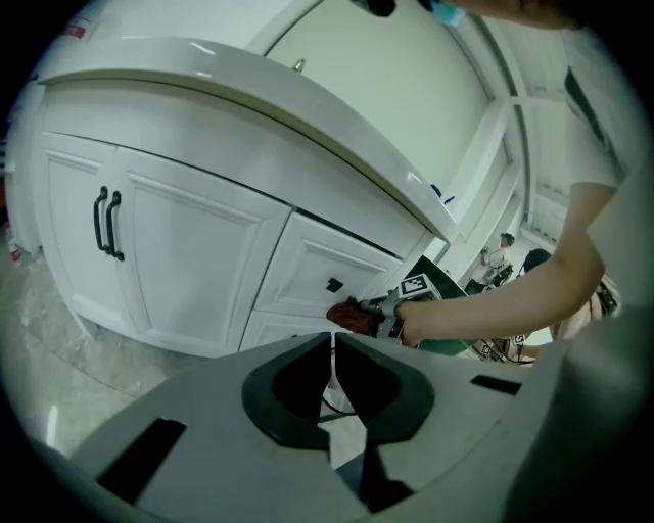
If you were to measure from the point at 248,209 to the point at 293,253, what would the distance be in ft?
0.328

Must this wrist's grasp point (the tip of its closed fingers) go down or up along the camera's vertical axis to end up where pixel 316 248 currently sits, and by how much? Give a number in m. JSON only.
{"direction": "up", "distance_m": 0.072}

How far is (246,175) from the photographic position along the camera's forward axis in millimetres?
172

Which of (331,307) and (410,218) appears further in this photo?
(331,307)

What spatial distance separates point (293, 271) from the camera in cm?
27.6

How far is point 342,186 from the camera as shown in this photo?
8.67 inches

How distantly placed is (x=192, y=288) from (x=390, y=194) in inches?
15.74

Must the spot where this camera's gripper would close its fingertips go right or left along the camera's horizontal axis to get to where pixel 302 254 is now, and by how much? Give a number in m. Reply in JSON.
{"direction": "left", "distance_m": 0.053}

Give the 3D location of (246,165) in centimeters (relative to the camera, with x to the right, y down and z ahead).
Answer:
(-10.5, -11.9, 16.5)

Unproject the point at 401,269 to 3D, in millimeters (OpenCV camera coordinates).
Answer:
(185, 25, 378)

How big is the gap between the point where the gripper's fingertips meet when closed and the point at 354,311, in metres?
0.288

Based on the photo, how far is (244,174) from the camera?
170 millimetres

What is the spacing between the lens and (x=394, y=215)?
279mm

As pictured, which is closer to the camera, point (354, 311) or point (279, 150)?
point (279, 150)

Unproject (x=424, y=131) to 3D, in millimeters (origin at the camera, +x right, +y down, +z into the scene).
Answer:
(588, -795, 699)

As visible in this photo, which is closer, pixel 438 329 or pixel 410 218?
pixel 438 329

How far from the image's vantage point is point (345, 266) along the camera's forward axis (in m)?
0.314

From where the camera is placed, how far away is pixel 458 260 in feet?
5.407

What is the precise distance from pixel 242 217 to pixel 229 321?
24.1 centimetres

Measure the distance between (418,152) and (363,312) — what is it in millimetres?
1021

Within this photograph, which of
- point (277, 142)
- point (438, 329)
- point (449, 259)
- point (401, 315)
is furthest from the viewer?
point (449, 259)

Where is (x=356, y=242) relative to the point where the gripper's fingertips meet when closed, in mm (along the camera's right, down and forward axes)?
(42, -85, 174)

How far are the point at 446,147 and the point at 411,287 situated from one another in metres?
1.185

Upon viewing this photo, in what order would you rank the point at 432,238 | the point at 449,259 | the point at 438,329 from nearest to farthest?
the point at 438,329, the point at 432,238, the point at 449,259

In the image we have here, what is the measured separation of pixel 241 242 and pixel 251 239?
17mm

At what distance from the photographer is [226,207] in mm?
185

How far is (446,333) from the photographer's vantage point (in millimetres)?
199
